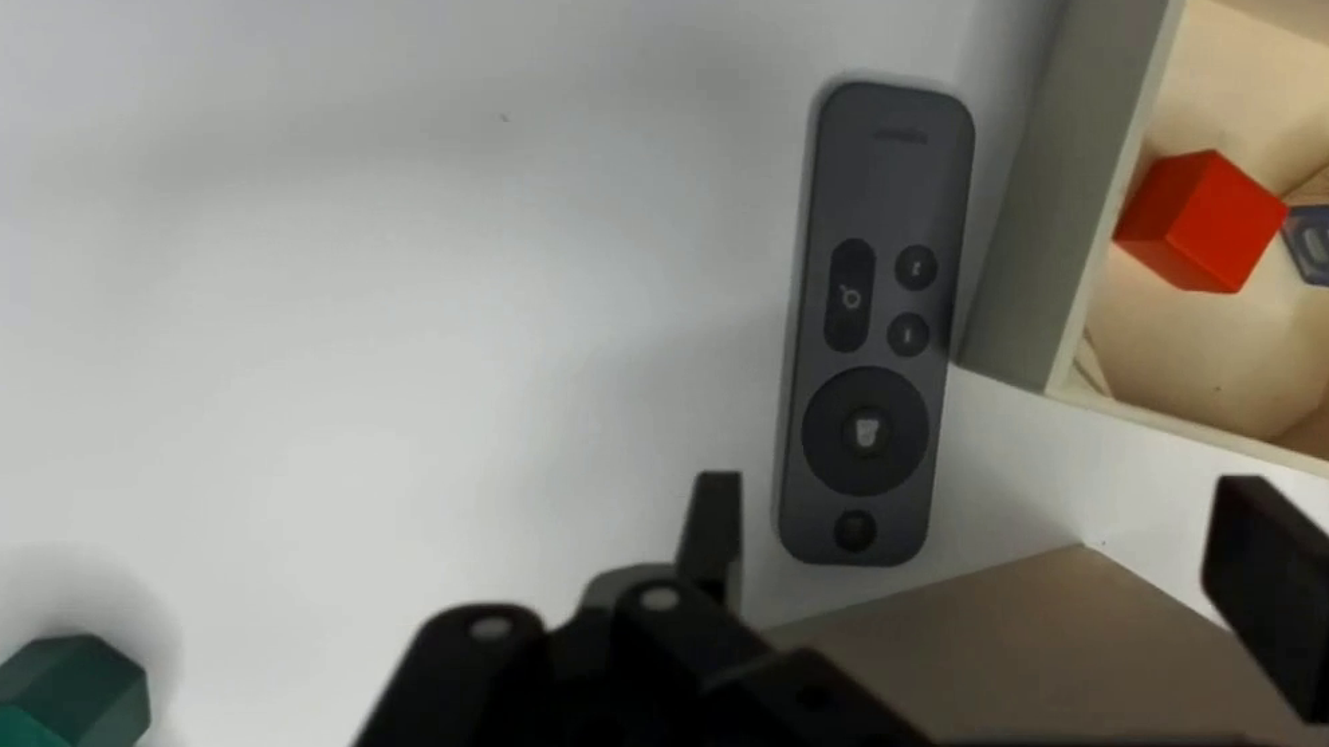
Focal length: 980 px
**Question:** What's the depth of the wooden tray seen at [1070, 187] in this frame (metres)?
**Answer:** 0.255 m

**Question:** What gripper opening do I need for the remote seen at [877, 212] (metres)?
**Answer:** 0.047 m

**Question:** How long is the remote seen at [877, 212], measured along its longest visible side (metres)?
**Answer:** 0.141 m

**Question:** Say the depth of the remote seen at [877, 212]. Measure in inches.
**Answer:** 11.1 in

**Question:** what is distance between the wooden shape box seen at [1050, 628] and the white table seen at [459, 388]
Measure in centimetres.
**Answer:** 17.5 cm

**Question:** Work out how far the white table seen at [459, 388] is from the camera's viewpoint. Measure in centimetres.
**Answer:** 27.5 cm

